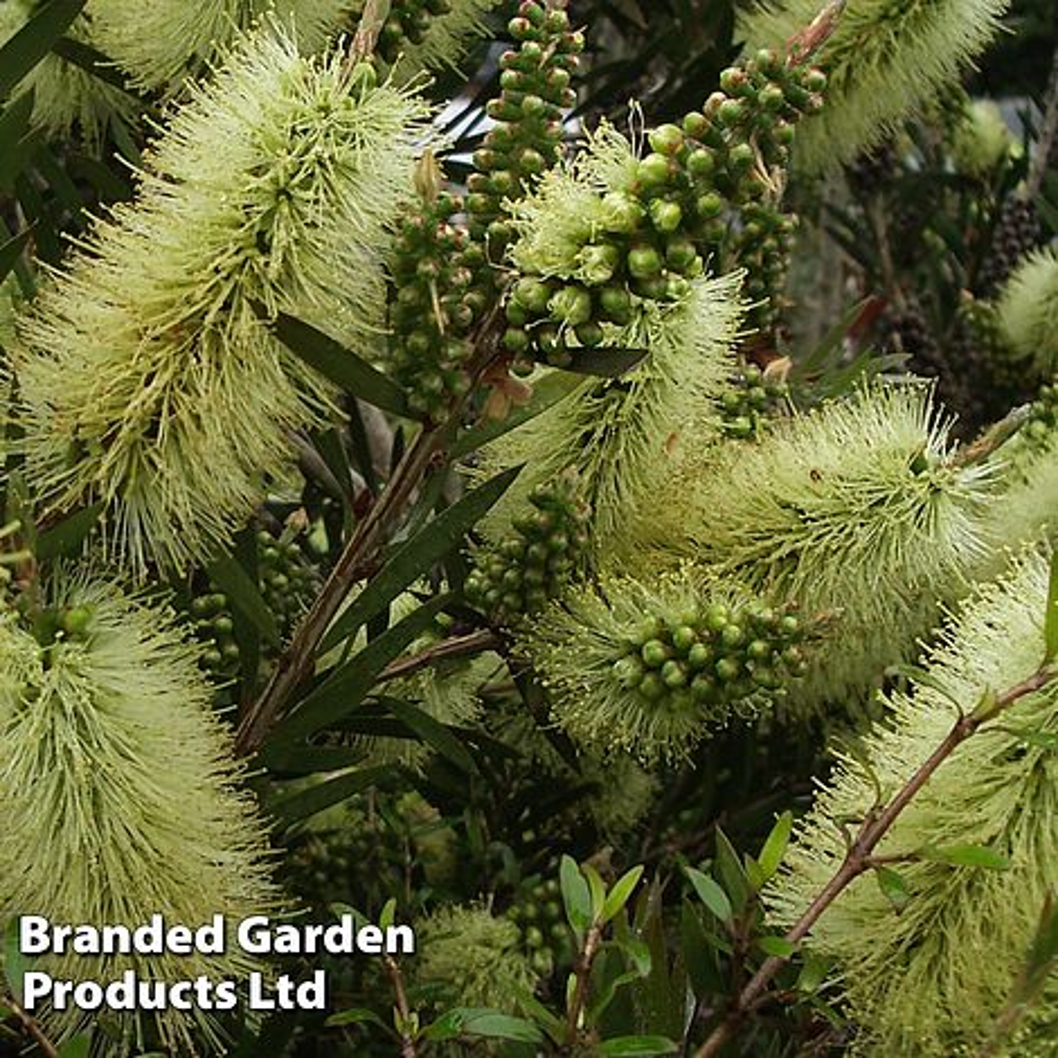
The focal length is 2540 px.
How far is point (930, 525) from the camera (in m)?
0.497
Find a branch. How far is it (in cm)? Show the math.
Location: (356, 561)
Edges: (239, 755), (496, 318)
Span in the image = √((496 − 239)² + (755 − 318)²) = 507 px
True span ≈ 9.4 cm
Depth = focal length × true span ÷ span in the image = 2540 × 9.4 ÷ 507 = 47.1 cm
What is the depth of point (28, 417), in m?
0.449
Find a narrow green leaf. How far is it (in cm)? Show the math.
Location: (419, 557)
Edges: (320, 649), (518, 467)
Span in the image = √((518 − 320)² + (649 − 467)²) = 269 px
True span ≈ 5.0 cm
Depth = focal length × true span ÷ span in the image = 2540 × 5.0 ÷ 269 = 47.2 cm
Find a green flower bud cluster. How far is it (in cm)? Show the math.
Location: (678, 217)
Edges: (527, 359), (825, 79)
Span in the image = √((825 − 527)² + (359 − 79)²) = 409 px
True span ≈ 7.0 cm
Depth = focal length × true span ÷ span in the image = 2540 × 7.0 ÷ 409 = 43.5 cm
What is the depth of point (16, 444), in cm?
44.8
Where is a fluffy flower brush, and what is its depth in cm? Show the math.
Location: (201, 298)
Edges: (111, 545), (345, 59)
Span in the image = √((345 − 111)² + (545 − 59)²) = 539 px
True span ≈ 9.3 cm
Depth = focal length × true span ÷ span in the image = 2540 × 9.3 ÷ 539 = 43.8 cm
